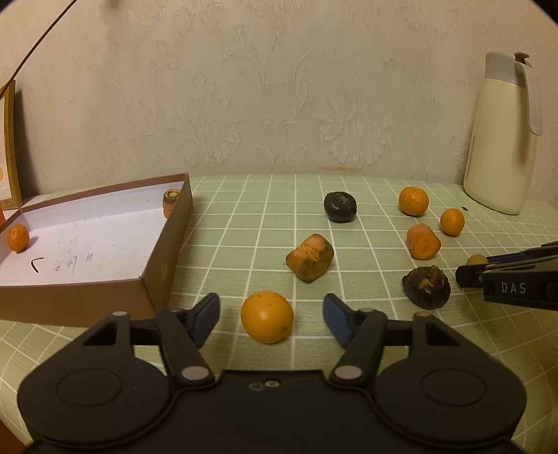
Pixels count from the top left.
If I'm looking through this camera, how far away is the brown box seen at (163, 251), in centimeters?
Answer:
roughly 19.3 centimeters
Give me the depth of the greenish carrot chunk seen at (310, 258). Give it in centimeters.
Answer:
roughly 19.4 centimeters
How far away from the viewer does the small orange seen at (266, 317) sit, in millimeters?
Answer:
roughly 148 millimeters
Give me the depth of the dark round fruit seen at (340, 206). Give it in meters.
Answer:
roughly 0.281 meters
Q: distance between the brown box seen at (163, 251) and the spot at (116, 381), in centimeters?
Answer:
roughly 15.4 centimeters
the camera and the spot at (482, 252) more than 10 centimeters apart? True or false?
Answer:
true
